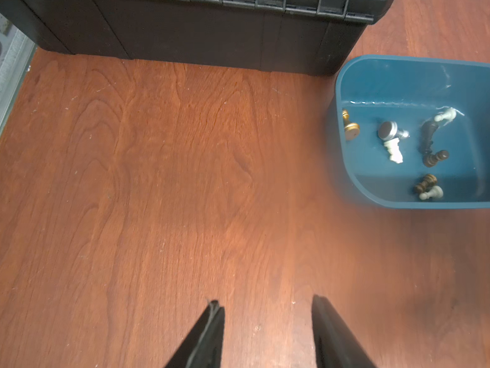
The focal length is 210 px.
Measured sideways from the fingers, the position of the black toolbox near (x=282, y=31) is 12 millimetres right.
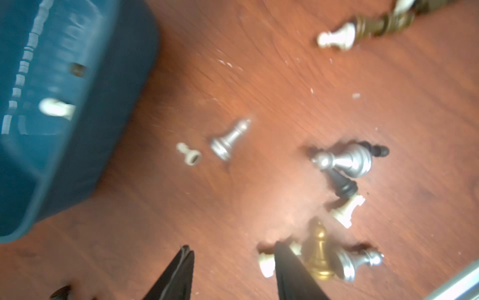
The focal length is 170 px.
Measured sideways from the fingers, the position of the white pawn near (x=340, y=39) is 84 millimetres right.
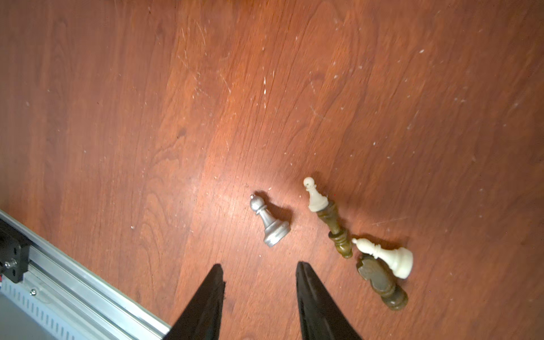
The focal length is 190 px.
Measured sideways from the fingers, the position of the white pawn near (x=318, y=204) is 40 millimetres right.
